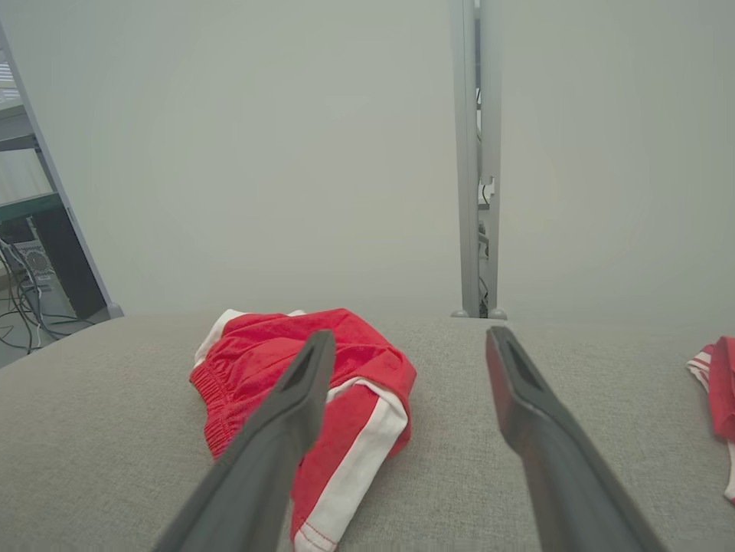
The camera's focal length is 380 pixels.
(1) I'd like to know which is nearer the camera: the spot at pixel (684, 530) or the spot at pixel (392, 219).
Solution: the spot at pixel (684, 530)
(2) Is the spot at pixel (650, 267) less than 90 centimetres out from the lens? Answer yes or no.
Solution: yes
(3) How far does the spot at pixel (664, 233) lie from the point of view of this shot?
Solution: 57.6 centimetres
(4) the spot at pixel (123, 300) further from lens than the spot at pixel (396, 311)
Answer yes or no.
Solution: yes
(5) What depth would a depth sensor at the camera report for the spot at pixel (452, 224)?
Solution: 70.4 centimetres
